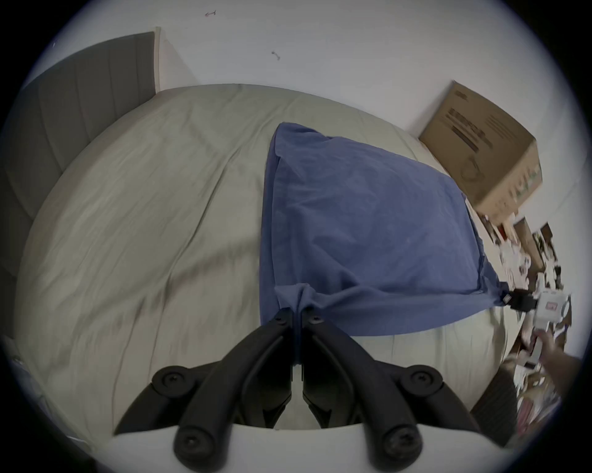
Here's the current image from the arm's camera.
Looking through the camera, pixel (296,106) is about 18 in away.
Pixel (196,150) sits deeper in the scene than pixel (412,284), by 3 in.
From the lens, pixel (370,228) is about 8 in away.
Pixel (419,149) is more remote from the camera than pixel (253,181) by 16 in.
From pixel (296,106) to pixel (419,149) it is 24 in.
Measured from the camera, pixel (237,127) is 12 in away.
Pixel (253,181) and pixel (412,284) sit about 9 in from each other.
